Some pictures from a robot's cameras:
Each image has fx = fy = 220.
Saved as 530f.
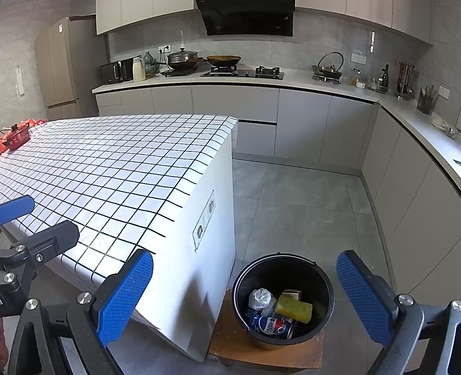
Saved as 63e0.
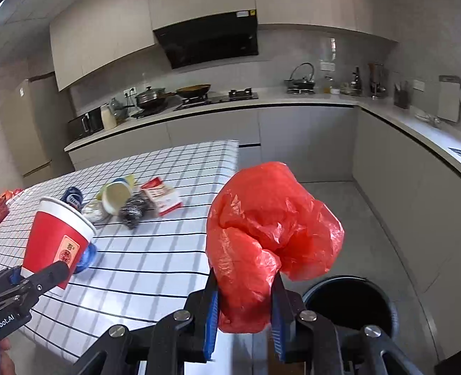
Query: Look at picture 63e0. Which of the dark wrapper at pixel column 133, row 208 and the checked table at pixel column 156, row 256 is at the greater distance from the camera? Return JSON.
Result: {"result": "dark wrapper"}
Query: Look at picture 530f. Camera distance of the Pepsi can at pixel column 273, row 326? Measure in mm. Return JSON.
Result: {"result_mm": 455}
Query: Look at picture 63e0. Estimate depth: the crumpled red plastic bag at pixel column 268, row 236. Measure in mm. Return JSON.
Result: {"result_mm": 110}
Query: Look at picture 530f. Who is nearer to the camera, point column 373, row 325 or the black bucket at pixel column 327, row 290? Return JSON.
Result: {"result": "point column 373, row 325"}
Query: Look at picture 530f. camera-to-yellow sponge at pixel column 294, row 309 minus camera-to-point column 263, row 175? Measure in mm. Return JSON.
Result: {"result_mm": -1426}
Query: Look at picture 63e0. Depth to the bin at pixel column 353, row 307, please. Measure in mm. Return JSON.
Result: {"result_mm": 422}
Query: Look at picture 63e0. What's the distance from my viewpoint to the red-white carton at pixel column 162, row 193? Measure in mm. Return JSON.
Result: {"result_mm": 400}
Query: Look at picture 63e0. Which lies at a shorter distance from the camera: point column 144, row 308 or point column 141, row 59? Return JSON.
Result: {"result": "point column 144, row 308"}
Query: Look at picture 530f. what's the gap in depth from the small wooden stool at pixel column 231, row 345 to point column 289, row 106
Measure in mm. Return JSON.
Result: {"result_mm": 1136}
